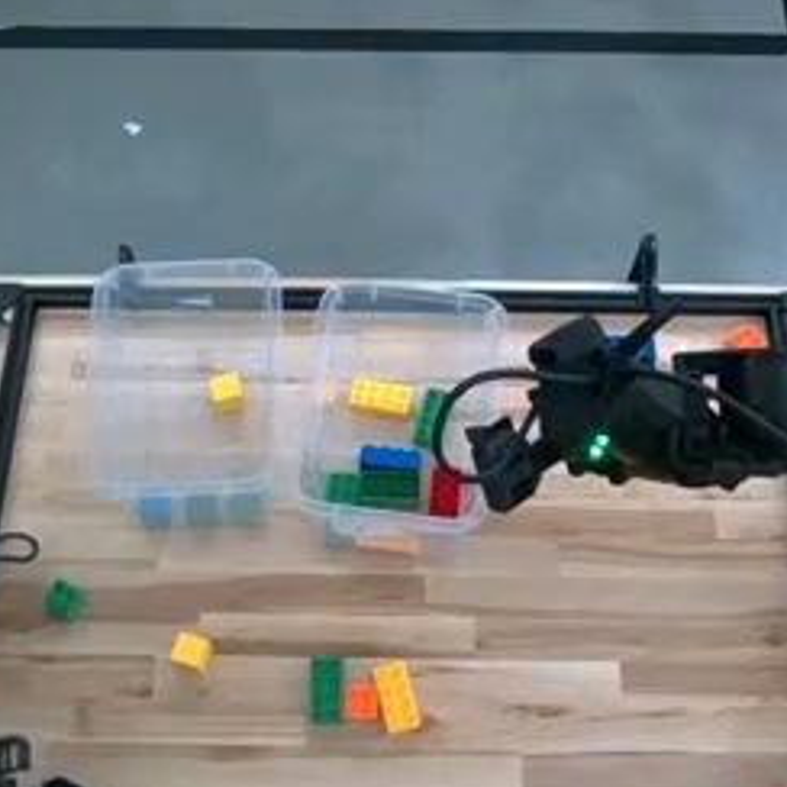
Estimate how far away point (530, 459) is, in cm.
74.2
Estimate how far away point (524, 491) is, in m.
0.743
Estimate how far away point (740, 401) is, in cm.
63.7
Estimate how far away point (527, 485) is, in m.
0.744
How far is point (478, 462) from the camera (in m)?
0.731
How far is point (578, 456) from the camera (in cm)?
74.7
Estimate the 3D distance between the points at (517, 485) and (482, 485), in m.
0.025
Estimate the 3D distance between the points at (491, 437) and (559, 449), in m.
0.060
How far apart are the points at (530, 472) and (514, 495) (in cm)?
2.1
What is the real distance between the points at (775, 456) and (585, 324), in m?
0.172
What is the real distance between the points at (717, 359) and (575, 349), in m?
0.103
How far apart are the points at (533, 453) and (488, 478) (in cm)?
4.4
